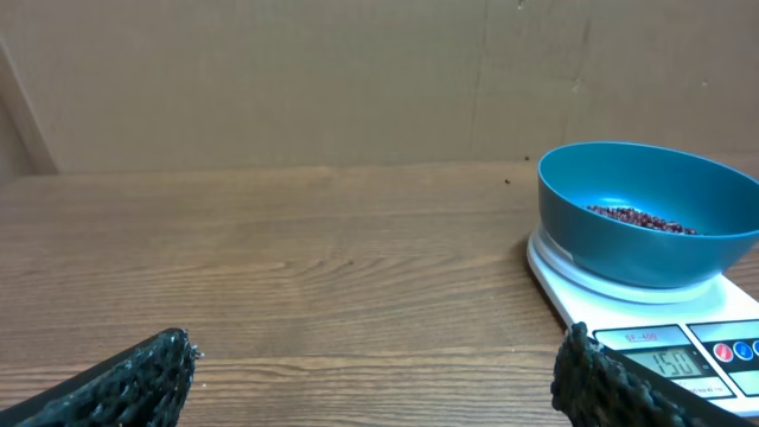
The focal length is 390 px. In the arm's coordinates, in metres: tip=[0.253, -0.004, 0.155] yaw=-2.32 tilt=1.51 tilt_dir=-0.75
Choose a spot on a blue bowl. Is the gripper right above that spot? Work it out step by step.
Blue bowl: at (657, 179)
Where the gripper would land: below the picture
Error right in the picture ≈ 0.270 m
Error up in the picture ≈ 0.276 m
Picture right, in the arm's axes = (cos(yaw), sin(yaw)) = (cos(-2.32), sin(-2.32)) = (-0.681, -0.732)
Picture up, in the arm's axes = (-sin(yaw), cos(yaw)) = (0.732, -0.681)
Move = error right × picture right + error up × picture up = 0.270 × (-0.681, -0.732) + 0.276 × (0.732, -0.681) = (0.018, -0.386) m
Goal = tip + move = (0.253, -0.004) + (0.018, -0.386) = (0.271, -0.390) m
Distance to move = √(0.018² + (-0.386)²) = 0.386 m
Lined up (within 0.02 m)? 0.386 ≥ 0.02, so no
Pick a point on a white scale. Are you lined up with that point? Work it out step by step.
White scale: at (683, 330)
Where the gripper would land: below the picture
Error right in the picture ≈ 0.224 m
Error up in the picture ≈ 0.137 m
Picture right, in the arm's axes = (cos(yaw), sin(yaw)) = (cos(-2.32), sin(-2.32)) = (-0.681, -0.732)
Picture up, in the arm's axes = (-sin(yaw), cos(yaw)) = (0.732, -0.681)
Move = error right × picture right + error up × picture up = 0.224 × (-0.681, -0.732) + 0.137 × (0.732, -0.681) = (-0.052, -0.257) m
Goal = tip + move = (0.253, -0.004) + (-0.052, -0.257) = (0.201, -0.261) m
Distance to move = √((-0.052)² + (-0.257)²) = 0.262 m
Lined up (within 0.02 m)? 0.262 ≥ 0.02, so no
